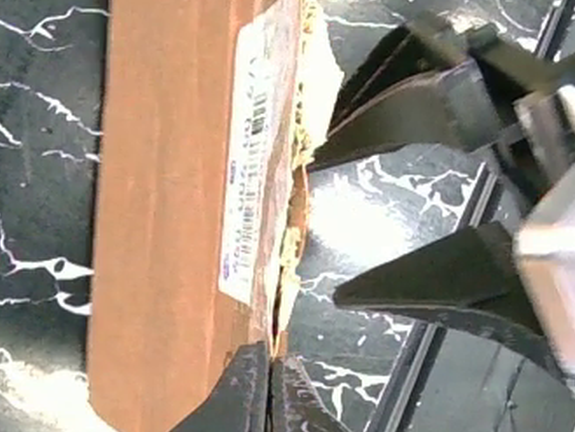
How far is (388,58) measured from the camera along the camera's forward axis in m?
0.251

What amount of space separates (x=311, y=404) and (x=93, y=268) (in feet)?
0.774

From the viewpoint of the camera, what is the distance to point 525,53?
0.214 meters

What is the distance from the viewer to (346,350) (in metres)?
0.395

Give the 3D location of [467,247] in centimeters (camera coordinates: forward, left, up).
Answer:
(27.4, -7.2, -1.3)

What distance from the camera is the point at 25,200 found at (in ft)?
1.113

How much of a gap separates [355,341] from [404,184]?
0.097m

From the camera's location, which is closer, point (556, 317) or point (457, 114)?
point (556, 317)

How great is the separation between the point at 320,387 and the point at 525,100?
0.246 meters

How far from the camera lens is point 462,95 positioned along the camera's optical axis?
0.574 ft

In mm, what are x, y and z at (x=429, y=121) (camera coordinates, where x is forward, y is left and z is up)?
(195, -40, 26)

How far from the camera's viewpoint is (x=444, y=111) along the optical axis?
181 mm

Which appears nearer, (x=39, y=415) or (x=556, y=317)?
(x=556, y=317)

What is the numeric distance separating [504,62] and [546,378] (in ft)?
0.940

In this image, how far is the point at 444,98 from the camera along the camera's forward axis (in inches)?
6.97

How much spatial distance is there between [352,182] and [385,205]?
2.5 cm

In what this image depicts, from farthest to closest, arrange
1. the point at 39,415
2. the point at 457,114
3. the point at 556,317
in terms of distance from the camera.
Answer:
the point at 39,415
the point at 457,114
the point at 556,317

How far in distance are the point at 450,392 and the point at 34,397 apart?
24.3cm

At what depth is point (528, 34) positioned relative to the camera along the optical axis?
43.4 cm

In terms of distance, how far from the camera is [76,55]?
34.8 cm

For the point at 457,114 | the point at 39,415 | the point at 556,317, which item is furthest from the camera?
the point at 39,415

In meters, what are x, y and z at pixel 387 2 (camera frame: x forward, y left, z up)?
(0.403, -0.057, 0.121)
